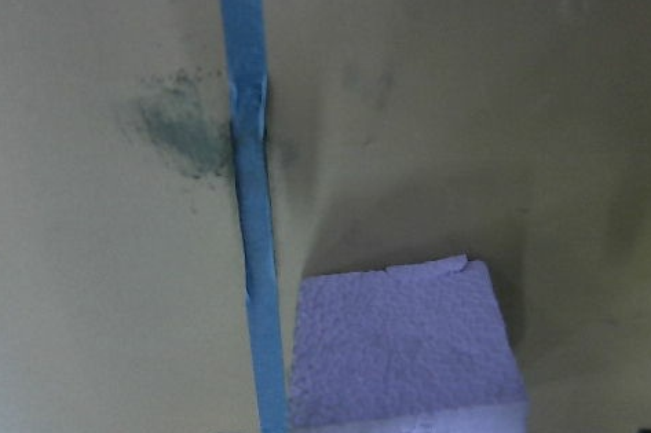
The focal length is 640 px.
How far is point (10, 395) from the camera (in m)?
0.215
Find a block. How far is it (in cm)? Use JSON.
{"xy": [408, 395], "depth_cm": 15.0}
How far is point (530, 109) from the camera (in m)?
0.171
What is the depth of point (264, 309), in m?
0.202
